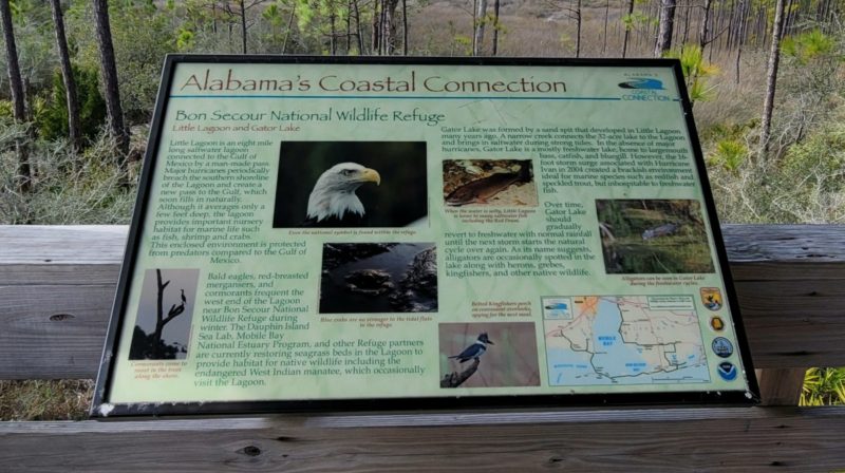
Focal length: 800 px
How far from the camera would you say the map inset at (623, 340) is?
about 115.4 cm
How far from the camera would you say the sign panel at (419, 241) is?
about 119.1 cm
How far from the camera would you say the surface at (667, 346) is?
about 115.8 cm
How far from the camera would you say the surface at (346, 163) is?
about 123.8 cm
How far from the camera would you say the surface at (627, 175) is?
about 125.8 cm
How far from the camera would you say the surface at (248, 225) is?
about 119.3 cm
